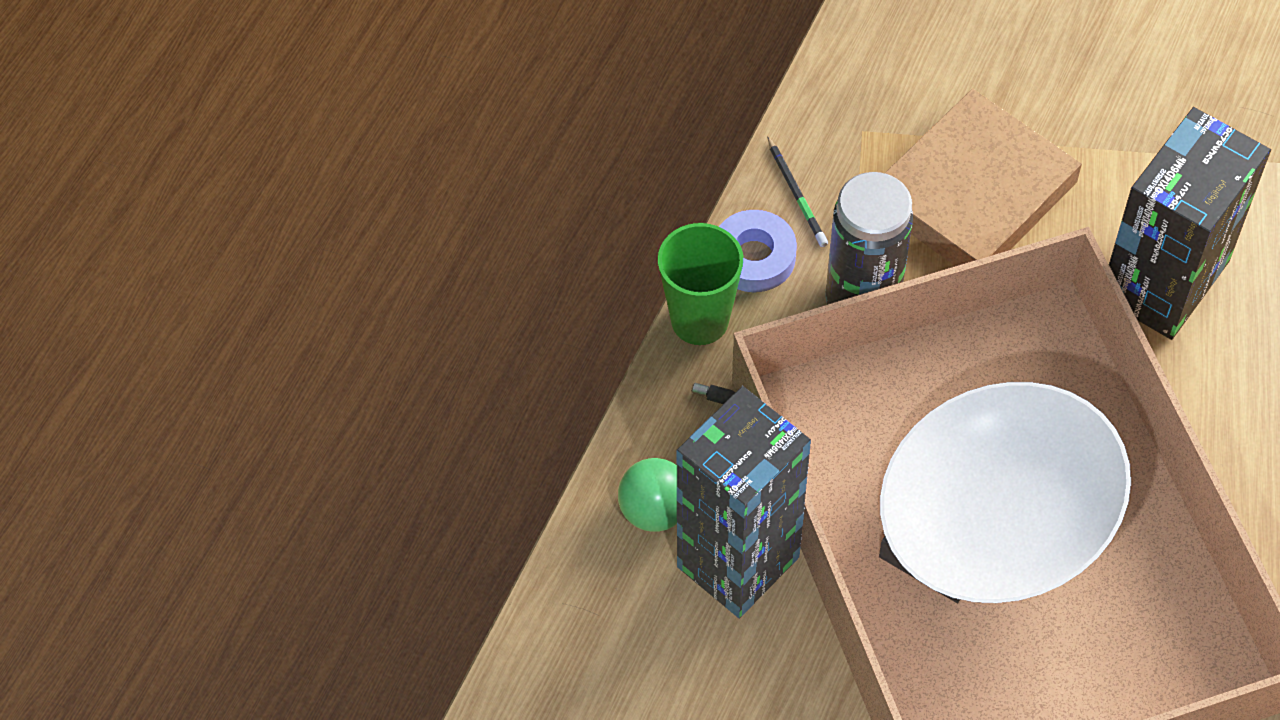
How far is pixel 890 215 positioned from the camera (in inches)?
71.65

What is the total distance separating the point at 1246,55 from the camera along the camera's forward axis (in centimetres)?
206.9

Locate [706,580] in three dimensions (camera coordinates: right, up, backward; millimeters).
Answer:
(50, -167, -1806)

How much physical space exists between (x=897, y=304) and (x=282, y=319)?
1.125 metres

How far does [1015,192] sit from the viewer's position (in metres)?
1.967

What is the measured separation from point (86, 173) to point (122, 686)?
686mm

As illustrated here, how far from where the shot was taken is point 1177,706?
5.802ft

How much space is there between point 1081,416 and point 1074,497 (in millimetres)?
62

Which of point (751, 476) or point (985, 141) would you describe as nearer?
point (751, 476)

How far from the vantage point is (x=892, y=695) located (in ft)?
5.827

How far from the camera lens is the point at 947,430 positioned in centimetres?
183.2

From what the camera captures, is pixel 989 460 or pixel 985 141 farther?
pixel 985 141

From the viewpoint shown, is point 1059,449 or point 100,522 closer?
point 1059,449

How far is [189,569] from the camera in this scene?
2.661 metres

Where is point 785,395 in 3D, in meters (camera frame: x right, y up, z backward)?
(0.116, -0.028, -1.905)

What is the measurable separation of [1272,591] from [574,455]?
112.7 cm

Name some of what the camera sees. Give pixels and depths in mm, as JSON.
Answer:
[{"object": "bowl", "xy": [1005, 492], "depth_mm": 1806}, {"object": "box", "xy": [1185, 219], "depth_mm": 1795}]

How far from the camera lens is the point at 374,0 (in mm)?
3057
